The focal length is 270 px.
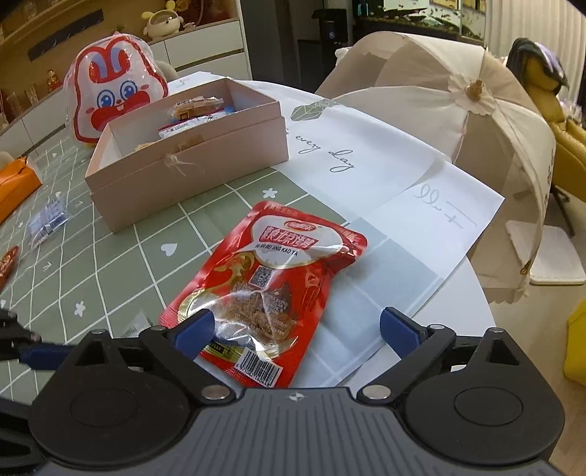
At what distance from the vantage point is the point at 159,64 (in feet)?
2.332

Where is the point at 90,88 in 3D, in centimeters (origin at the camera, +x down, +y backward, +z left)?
(-27.8, -31.5, 36.0)

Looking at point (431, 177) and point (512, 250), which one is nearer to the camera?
point (431, 177)

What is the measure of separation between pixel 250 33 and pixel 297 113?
10.561ft

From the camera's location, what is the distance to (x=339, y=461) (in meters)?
0.036

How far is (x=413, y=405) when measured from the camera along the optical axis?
0.049m

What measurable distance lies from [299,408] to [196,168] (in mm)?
230

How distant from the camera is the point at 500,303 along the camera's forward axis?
0.497 meters

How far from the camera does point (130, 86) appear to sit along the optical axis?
1.207 ft

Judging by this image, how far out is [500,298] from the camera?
1.616 feet

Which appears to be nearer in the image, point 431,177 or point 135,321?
point 135,321

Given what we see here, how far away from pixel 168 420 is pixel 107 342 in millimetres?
47

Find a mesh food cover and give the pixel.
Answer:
[476, 121]

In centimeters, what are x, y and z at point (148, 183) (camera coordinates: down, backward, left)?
(-5.7, -21.7, 13.2)

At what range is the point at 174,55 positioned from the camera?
3.389 ft

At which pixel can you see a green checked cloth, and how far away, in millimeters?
(121, 278), 189 millimeters

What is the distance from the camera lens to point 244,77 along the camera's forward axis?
1290 mm

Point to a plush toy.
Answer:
[163, 24]

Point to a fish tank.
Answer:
(414, 13)

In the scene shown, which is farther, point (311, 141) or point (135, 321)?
point (311, 141)

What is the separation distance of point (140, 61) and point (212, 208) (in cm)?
40.7

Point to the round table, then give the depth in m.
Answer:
(472, 282), 0.163 m
